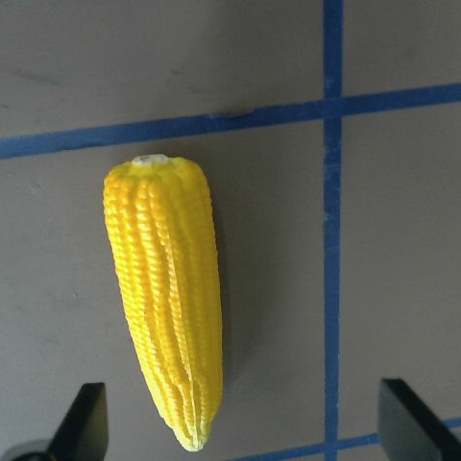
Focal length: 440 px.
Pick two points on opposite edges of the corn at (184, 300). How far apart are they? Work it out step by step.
True span ~ 4.8 cm
Edge pixels: (124, 308), (219, 297)
Span in the image = sqrt((219 - 124)**2 + (308 - 297)**2) = 96 px
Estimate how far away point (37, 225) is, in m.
0.236
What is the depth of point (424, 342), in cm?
29.5
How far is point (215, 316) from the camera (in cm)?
22.8
